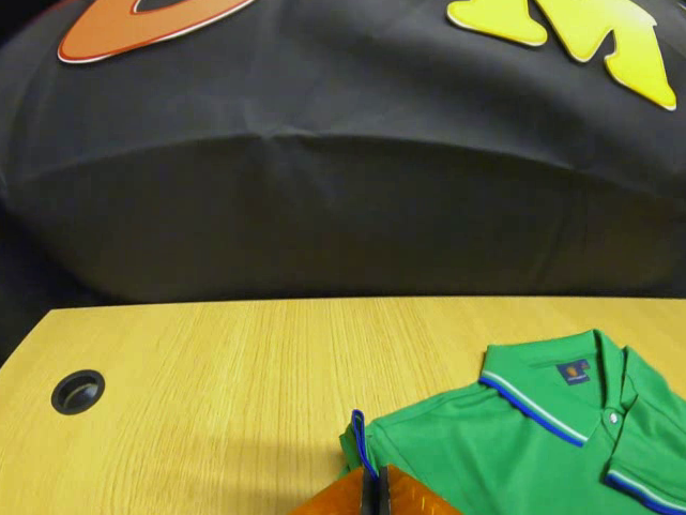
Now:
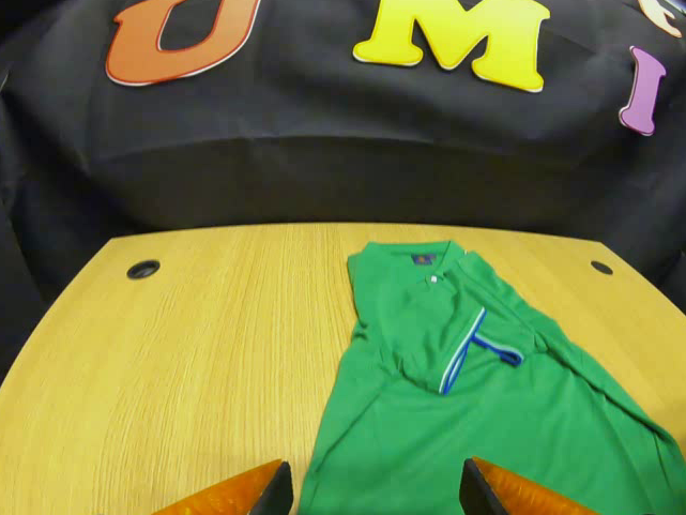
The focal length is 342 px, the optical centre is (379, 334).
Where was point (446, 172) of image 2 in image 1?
[577, 217]
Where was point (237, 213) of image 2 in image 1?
[240, 277]
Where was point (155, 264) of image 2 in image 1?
[99, 380]
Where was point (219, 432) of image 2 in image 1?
out of view
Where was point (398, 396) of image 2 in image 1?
out of view
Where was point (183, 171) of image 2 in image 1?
[145, 201]
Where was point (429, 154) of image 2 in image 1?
[560, 187]
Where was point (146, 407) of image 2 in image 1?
out of view
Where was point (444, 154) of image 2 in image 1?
[578, 189]
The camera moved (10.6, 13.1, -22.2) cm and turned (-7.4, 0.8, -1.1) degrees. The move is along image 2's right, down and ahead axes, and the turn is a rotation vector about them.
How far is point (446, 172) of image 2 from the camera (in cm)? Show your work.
Match in image 1: (577, 217)
Lens distortion: too large to triangulate
Depth ≈ 52.2 cm
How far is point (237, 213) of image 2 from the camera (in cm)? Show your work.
Match in image 1: (240, 277)
Lens distortion: too large to triangulate
Depth ≈ 52.2 cm
